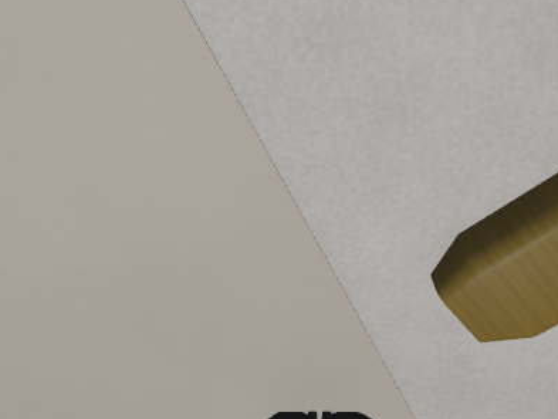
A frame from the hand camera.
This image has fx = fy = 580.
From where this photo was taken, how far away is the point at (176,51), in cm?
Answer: 6.5 cm
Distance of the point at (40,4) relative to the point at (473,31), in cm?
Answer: 4.7 cm
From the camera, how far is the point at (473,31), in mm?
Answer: 64 mm
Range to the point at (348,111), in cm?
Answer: 6.9 cm
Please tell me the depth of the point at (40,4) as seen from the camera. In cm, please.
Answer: 6.2 cm
